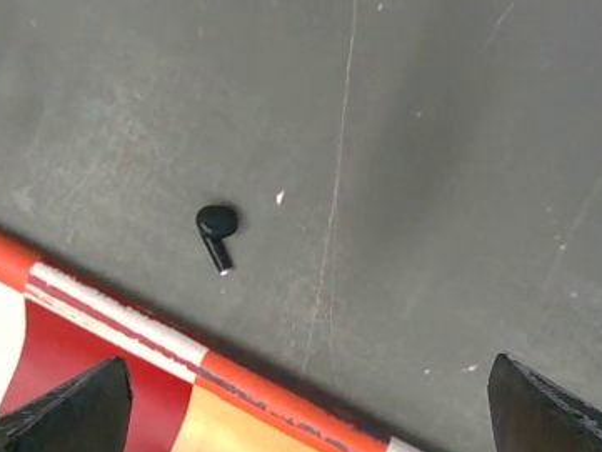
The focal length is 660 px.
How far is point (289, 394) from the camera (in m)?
0.295
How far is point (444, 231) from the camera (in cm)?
28.0
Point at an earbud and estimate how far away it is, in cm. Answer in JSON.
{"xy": [217, 220], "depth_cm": 28.8}
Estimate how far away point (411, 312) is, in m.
0.291
